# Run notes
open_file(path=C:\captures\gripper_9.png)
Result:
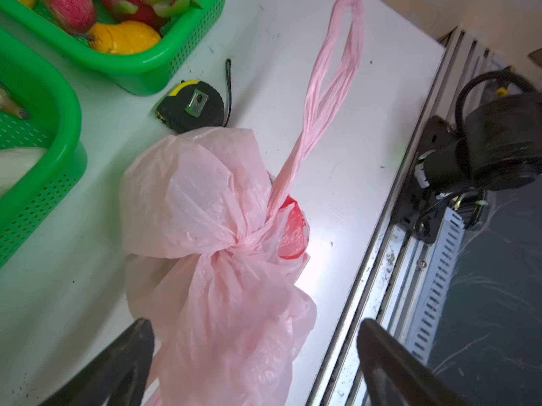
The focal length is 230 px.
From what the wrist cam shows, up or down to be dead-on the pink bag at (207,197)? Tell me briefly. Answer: Up, in the image.
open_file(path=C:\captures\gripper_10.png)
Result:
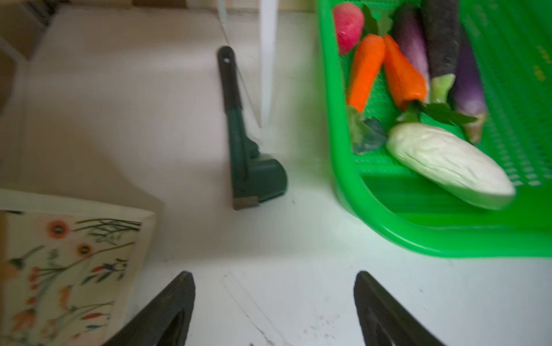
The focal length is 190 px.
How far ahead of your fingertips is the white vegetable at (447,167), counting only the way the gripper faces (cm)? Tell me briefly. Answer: Roughly 11.0 cm.
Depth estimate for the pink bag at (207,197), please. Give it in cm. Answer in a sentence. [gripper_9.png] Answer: I'd say 14.6 cm.
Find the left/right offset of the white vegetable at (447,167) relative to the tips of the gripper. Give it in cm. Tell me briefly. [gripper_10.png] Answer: 17.5 cm right, approximately.
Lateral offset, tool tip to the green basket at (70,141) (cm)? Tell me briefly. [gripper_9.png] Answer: Just about 15.2 cm left.
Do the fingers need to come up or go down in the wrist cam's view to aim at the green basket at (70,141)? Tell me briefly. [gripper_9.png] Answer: Looks like up.
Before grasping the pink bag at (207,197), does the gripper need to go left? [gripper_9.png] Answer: yes
